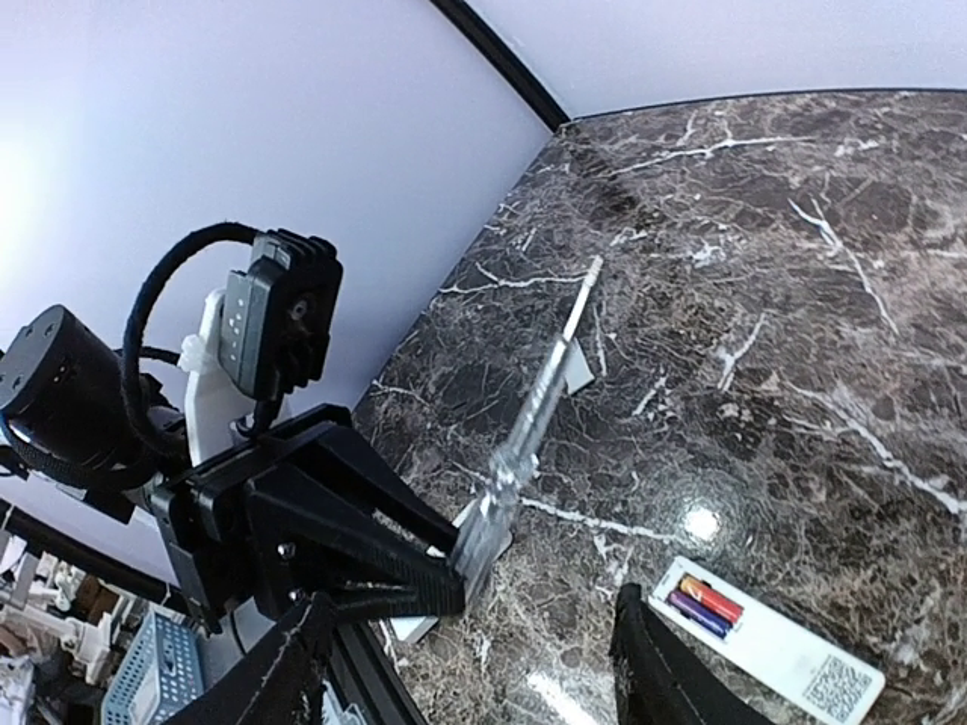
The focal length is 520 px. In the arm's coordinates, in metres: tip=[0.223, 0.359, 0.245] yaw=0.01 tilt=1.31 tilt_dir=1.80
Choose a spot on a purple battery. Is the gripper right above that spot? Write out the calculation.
Purple battery: at (683, 603)
Where the gripper would land: (748, 684)
Gap right in the picture ≈ -0.023 m
Gap up in the picture ≈ 0.056 m
Picture right, in the arm's axes = (cos(yaw), sin(yaw)) = (cos(0.01), sin(0.01)) = (1.000, 0.010)
Picture up, in the arm's axes = (-sin(yaw), cos(yaw)) = (-0.010, 1.000)
Move = gap right × picture right + gap up × picture up = -0.023 × (1.000, 0.010) + 0.056 × (-0.010, 1.000) = (-0.024, 0.056) m
New position = tip + move = (0.223, 0.359) + (-0.024, 0.056) = (0.199, 0.415) m
Length of the move = √((-0.024)² + 0.056²) = 0.061 m
Lined up (within 0.02 m)? 0.061 ≥ 0.02, so no
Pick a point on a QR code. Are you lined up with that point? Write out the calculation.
QR code: at (837, 687)
Where the gripper would land: (748, 684)
Gap right in the picture ≈ 0.050 m
Gap up in the picture ≈ -0.019 m
Picture right, in the arm's axes = (cos(yaw), sin(yaw)) = (cos(0.01), sin(0.01)) = (1.000, 0.010)
Picture up, in the arm's axes = (-sin(yaw), cos(yaw)) = (-0.010, 1.000)
Move = gap right × picture right + gap up × picture up = 0.050 × (1.000, 0.010) + (-0.019) × (-0.010, 1.000) = (0.050, -0.018) m
New position = tip + move = (0.223, 0.359) + (0.050, -0.018) = (0.273, 0.341) m
Length of the move = √(0.050² + (-0.018)²) = 0.053 m
Lined up (within 0.02 m)? 0.053 ≥ 0.02, so no
